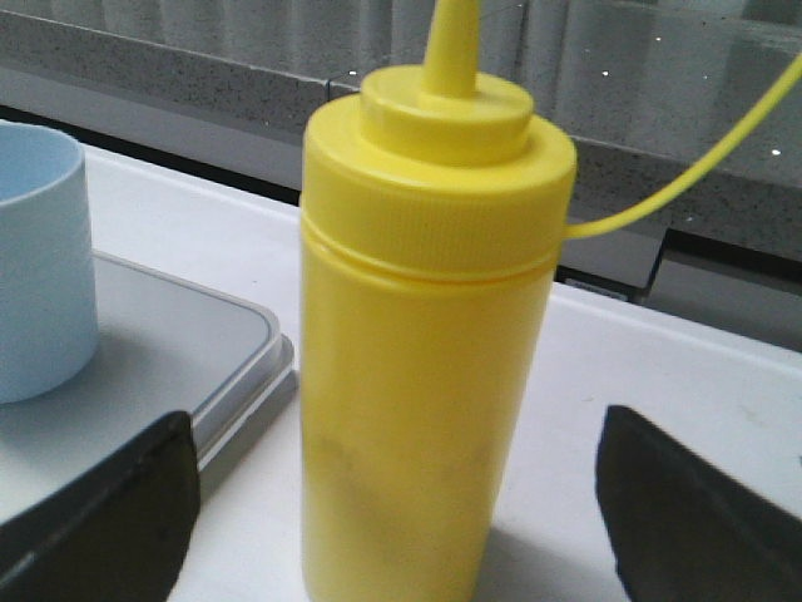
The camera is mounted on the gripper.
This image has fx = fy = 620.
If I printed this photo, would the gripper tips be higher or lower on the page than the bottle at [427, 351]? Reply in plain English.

The gripper tips are lower in the photo.

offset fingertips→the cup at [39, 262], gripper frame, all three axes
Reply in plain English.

Looks like 11.9 centimeters to the left, 0.8 centimeters up and 9.2 centimeters forward.

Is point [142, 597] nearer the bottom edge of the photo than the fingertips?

Yes.

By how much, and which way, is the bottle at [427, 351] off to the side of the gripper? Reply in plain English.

0.3 centimeters to the right, approximately.

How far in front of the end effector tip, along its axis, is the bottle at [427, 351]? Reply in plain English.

1.9 centimeters in the pointing direction.

